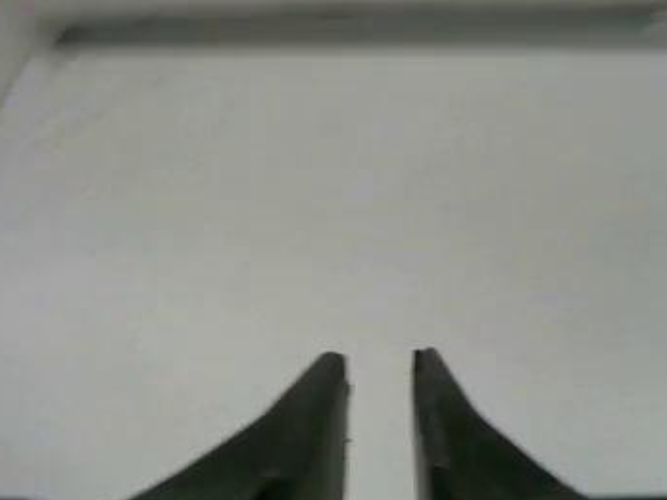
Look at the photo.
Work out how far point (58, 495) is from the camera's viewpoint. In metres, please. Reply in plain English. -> Seen from the camera, point (58, 495) lies at a depth of 0.504 metres.
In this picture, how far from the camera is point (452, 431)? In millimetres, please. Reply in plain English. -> Point (452, 431) appears at a camera distance of 98 millimetres.
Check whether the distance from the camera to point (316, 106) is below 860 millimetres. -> Yep.
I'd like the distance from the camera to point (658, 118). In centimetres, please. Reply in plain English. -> Seen from the camera, point (658, 118) lies at a depth of 41.0 centimetres.
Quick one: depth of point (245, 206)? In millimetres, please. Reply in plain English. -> Relative to the camera, point (245, 206) sits at a depth of 538 millimetres.
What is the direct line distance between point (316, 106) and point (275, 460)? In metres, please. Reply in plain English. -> Taking depth into account, point (316, 106) and point (275, 460) are 0.475 metres apart.
